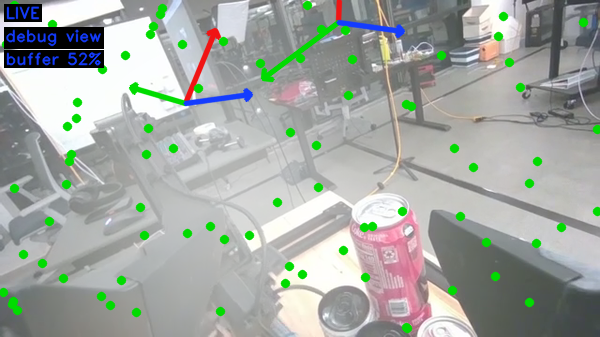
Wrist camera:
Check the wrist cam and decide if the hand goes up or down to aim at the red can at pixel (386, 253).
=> down
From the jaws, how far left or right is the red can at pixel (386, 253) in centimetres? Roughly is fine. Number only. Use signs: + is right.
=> +6
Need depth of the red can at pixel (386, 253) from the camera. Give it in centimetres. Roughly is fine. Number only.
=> 27
